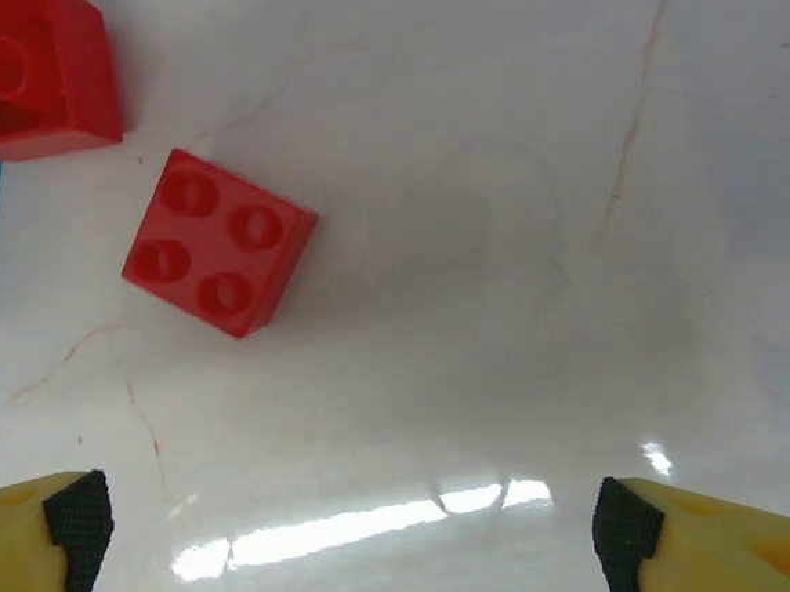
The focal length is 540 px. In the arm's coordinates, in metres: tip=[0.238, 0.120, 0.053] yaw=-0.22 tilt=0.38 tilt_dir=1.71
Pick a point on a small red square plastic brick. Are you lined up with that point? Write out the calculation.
Small red square plastic brick: pixel (217, 249)
Where the gripper would land: (376, 423)
Offset right in the picture ≈ -0.032 m
Offset up in the picture ≈ 0.043 m
Picture right, in the arm's axes = (cos(yaw), sin(yaw)) = (cos(-0.22), sin(-0.22)) = (0.976, -0.218)
Picture up, in the arm's axes = (-sin(yaw), cos(yaw)) = (0.218, 0.976)
Move = offset right × picture right + offset up × picture up = -0.032 × (0.976, -0.218) + 0.043 × (0.218, 0.976) = (-0.022, 0.049) m
Target = tip + move = (0.238, 0.120) + (-0.022, 0.049) = (0.216, 0.169) m
Distance to move = √((-0.022)² + 0.049²) = 0.054 m
Lined up (within 0.02 m)? 0.054 ≥ 0.02, so no
